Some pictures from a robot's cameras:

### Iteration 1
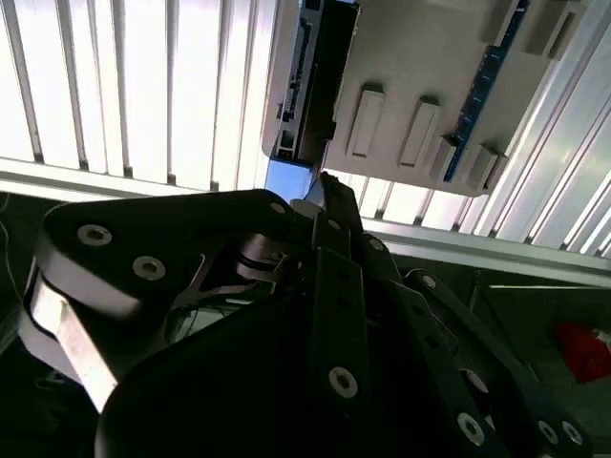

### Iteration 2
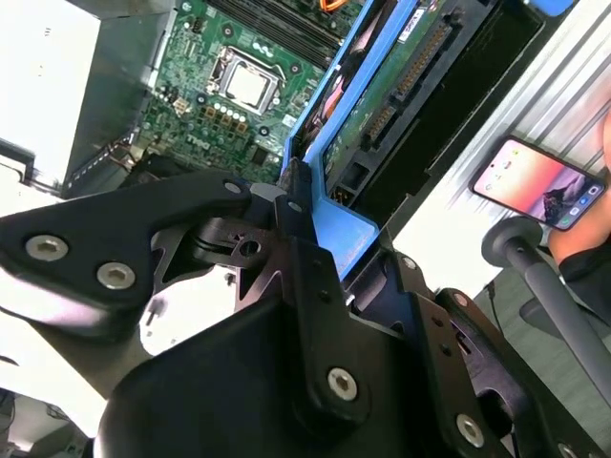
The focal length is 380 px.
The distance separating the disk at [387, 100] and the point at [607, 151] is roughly 46.5 cm.
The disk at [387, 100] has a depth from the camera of 12.3 cm.
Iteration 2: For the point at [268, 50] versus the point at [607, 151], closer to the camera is the point at [268, 50].
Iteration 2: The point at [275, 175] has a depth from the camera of 45.1 cm.
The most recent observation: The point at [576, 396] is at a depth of 205.8 cm.
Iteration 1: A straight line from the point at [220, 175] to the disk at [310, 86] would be 20.7 cm long.
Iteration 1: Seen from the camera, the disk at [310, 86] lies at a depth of 15.8 cm.
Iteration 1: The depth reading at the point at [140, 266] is 7.4 cm.
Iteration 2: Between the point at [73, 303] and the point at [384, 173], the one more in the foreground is the point at [73, 303].
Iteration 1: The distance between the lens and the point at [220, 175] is 34.9 cm.
